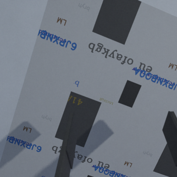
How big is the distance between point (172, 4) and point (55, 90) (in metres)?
0.151

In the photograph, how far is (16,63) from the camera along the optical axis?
17.8 cm

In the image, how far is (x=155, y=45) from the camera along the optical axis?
0.516ft

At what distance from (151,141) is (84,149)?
0.080 m

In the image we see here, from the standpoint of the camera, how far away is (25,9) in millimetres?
166

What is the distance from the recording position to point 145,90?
167mm

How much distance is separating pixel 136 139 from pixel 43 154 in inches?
4.38

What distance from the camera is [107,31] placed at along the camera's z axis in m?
0.160

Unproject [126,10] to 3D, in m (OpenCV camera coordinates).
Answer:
(0.038, -0.079, 0.155)

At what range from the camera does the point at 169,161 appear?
179 mm

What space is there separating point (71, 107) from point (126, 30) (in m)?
0.103

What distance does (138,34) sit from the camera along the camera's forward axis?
0.157 meters

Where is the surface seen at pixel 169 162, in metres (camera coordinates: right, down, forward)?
(0.098, 0.090, 0.179)

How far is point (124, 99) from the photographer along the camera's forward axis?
17.1cm

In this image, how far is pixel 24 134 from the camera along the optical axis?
192mm

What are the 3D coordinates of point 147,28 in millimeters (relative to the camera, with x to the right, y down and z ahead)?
(61, -62, 155)
